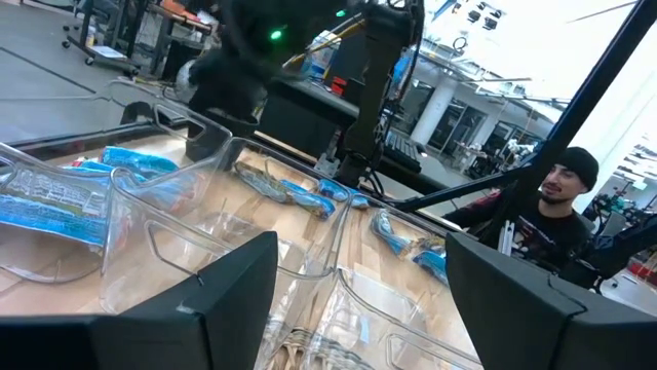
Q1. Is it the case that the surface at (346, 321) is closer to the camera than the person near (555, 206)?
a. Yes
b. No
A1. a. Yes

